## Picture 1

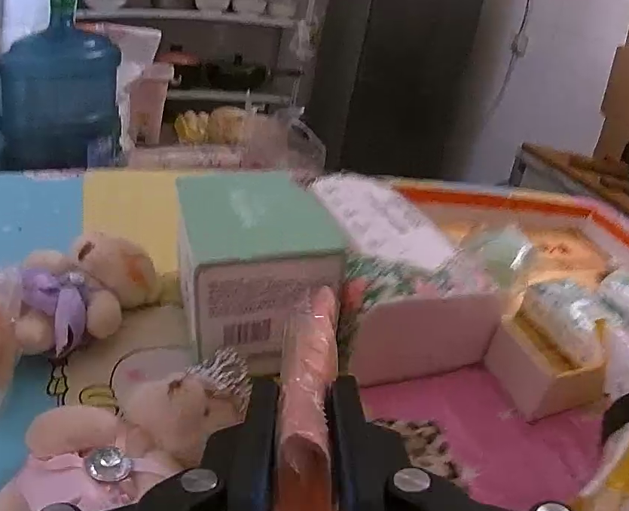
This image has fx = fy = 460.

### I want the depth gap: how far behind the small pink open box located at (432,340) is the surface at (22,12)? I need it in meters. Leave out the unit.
0.61

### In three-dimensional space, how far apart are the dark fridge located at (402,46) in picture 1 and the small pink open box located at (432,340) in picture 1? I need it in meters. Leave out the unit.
1.88

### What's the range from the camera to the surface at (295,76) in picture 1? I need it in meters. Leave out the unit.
1.93

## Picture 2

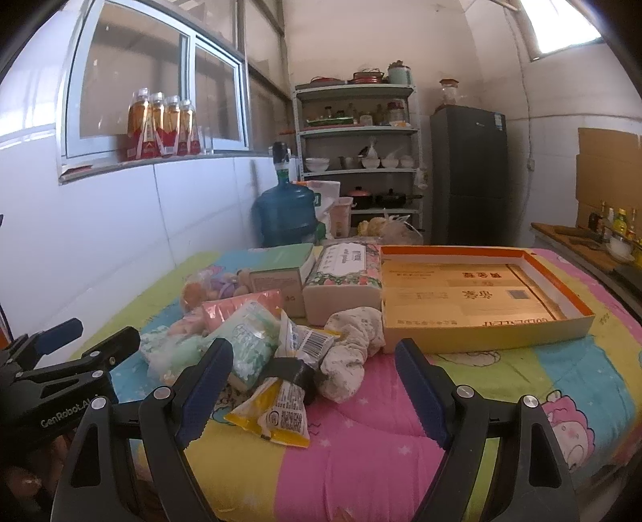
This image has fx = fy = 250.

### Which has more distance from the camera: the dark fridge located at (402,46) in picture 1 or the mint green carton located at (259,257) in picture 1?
dark fridge

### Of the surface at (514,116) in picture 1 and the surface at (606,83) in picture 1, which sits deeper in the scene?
surface at (514,116) in picture 1

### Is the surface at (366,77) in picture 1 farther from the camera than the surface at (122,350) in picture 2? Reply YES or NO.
YES

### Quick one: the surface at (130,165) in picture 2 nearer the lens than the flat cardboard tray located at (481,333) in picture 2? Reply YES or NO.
NO

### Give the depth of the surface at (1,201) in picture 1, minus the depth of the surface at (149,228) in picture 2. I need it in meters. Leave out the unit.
-0.14

